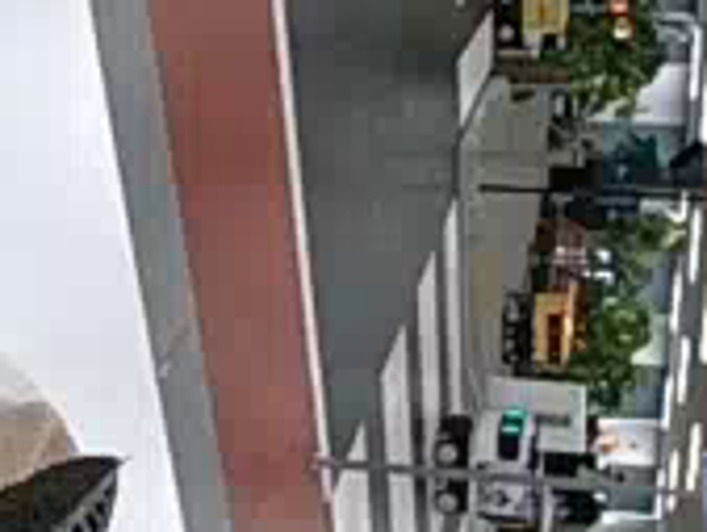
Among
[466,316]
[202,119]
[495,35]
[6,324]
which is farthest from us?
[495,35]

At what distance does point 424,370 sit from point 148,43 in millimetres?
4058

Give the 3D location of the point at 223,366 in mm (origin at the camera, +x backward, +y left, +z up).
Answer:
(-2813, 374, -296)

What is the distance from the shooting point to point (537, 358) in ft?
31.421

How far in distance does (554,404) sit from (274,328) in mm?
5170

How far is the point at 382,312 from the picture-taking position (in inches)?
189.76

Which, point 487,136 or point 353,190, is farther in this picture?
point 487,136

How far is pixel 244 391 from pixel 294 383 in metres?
0.515

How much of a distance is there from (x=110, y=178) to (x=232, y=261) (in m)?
2.272

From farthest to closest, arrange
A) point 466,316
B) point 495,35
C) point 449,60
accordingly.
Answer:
1. point 495,35
2. point 466,316
3. point 449,60

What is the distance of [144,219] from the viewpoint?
2281 millimetres

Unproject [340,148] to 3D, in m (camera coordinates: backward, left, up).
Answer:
(-3.899, 0.042, 0.502)

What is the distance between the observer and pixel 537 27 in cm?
860.0

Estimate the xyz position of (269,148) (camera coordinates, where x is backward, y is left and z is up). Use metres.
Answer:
(-3.091, 0.269, 0.395)

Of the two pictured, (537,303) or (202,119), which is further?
(537,303)

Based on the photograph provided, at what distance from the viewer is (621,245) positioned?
14.053 m

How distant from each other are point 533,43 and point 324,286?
5793 millimetres

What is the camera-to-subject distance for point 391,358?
16.726 feet

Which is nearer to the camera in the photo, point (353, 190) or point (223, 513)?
point (223, 513)

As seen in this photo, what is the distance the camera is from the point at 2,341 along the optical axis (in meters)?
0.492

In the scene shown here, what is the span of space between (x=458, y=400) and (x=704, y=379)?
17.829 feet

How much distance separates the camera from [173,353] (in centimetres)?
249.1

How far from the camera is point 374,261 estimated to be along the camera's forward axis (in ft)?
15.168
